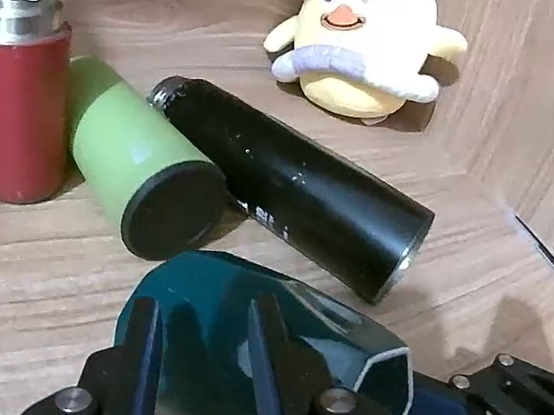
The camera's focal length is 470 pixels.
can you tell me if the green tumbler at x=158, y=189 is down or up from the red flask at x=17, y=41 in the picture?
down
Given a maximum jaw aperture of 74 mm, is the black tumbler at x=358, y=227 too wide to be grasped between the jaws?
no
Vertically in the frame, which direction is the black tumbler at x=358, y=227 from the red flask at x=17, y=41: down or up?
down
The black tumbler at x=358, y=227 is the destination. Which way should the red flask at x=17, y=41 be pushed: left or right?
right
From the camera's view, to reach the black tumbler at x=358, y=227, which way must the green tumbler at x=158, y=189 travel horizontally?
right
